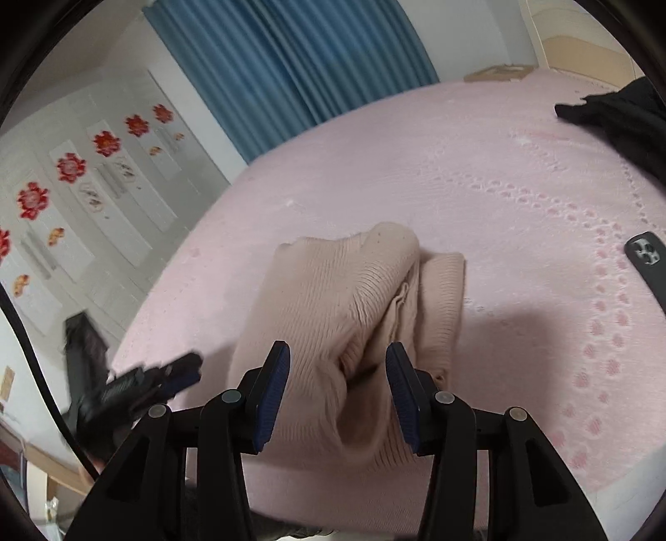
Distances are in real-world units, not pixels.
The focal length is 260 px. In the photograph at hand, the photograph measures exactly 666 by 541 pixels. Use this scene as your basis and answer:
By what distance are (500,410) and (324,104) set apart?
218.8cm

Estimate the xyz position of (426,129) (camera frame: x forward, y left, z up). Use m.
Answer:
(0.561, -0.233, 0.402)

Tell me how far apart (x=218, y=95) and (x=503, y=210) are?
243.7cm

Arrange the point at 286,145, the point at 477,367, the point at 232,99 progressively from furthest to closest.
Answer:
the point at 232,99 → the point at 286,145 → the point at 477,367

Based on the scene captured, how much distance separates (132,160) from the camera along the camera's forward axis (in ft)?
4.381

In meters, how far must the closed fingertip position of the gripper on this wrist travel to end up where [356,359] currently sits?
0.059

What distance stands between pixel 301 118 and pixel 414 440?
227.8 cm

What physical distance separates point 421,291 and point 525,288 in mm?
99

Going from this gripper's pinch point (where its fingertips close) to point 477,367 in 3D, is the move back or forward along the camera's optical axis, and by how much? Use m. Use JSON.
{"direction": "forward", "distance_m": 0.038}

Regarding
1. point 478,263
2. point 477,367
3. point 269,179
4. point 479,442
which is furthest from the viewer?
point 269,179

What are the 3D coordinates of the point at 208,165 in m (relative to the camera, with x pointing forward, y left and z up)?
(2.145, 1.288, 1.166)

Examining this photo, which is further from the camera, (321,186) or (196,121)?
(196,121)

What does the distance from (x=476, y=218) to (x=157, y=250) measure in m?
1.941

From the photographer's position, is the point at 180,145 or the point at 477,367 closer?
the point at 477,367

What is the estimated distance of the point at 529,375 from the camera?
139mm

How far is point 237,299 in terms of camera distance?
0.395m

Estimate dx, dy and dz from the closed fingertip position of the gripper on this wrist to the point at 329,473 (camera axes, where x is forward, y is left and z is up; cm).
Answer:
(2.3, 0.7, -10.5)

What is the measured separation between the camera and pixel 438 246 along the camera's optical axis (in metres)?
0.273

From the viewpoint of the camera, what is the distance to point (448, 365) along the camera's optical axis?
17.3 centimetres

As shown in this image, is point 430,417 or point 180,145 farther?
point 180,145

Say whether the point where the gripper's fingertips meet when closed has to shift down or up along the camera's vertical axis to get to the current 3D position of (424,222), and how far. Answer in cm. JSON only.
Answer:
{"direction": "up", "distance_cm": 11.5}

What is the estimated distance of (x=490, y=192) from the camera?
0.963ft

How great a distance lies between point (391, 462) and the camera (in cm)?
14.1

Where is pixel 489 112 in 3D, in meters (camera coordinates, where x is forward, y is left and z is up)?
(0.497, -0.413, 0.463)

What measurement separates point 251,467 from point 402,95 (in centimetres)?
158.0

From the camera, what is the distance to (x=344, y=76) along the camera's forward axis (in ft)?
4.992

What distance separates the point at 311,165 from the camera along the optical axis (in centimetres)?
73.6
